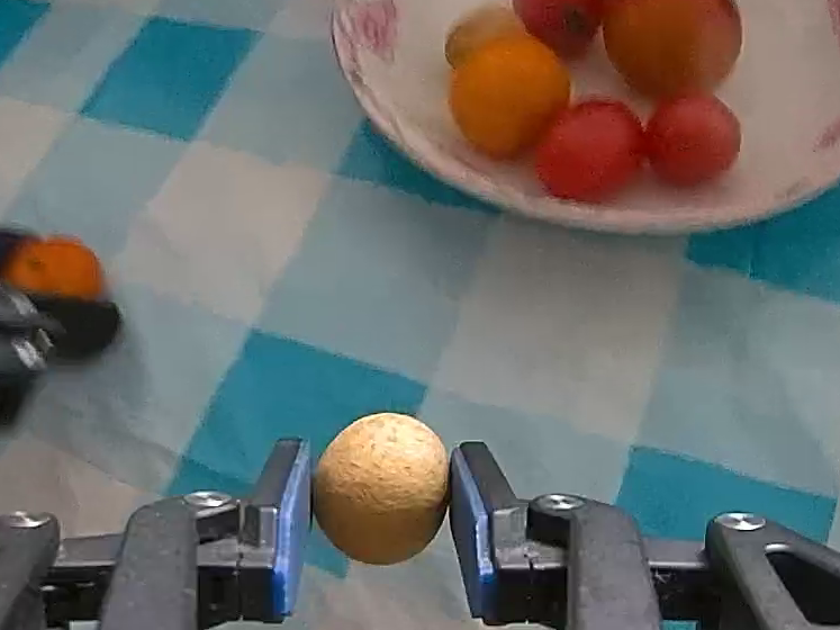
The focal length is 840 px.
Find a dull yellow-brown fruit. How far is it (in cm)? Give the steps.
Location: (380, 478)
Edge pixels: (375, 564), (384, 413)
Apparent span = √((384 - 375)² + (564 - 413)²) = 151 px
Physical span ≈ 2.6 cm
Distance = focal length · physical span / apparent span = 840 · 2.6 / 151 = 14.5 cm
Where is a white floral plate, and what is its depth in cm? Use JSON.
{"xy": [811, 87], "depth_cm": 23.5}
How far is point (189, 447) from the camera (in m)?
0.222
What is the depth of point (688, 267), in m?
0.225
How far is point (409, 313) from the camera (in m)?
0.233
